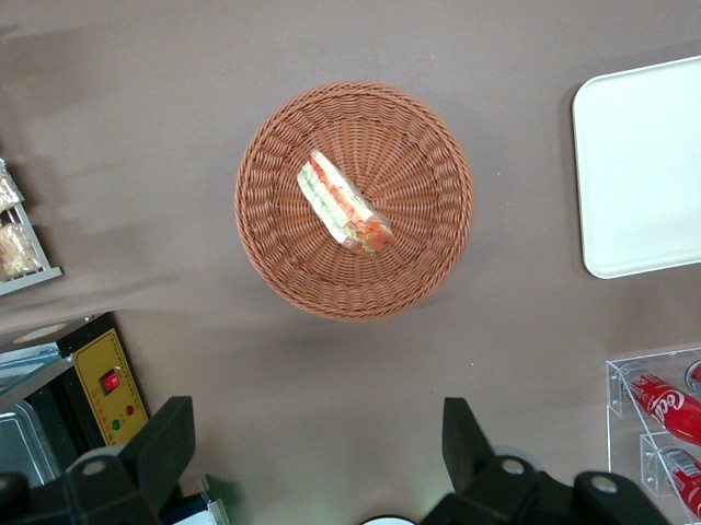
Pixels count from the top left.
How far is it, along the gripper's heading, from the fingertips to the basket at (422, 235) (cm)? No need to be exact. 42 cm
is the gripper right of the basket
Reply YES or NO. NO
